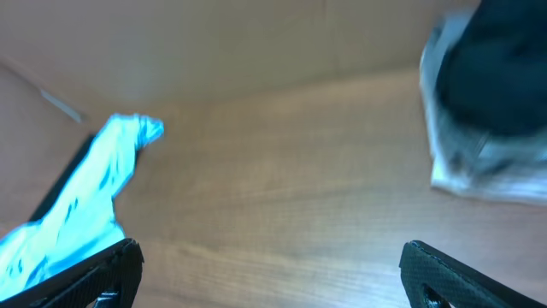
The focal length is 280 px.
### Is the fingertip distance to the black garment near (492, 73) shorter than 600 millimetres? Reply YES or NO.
YES

